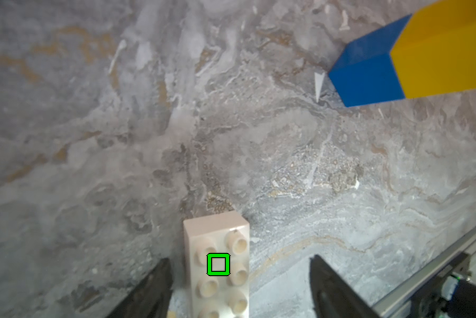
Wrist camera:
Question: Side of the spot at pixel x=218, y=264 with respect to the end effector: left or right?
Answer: Left

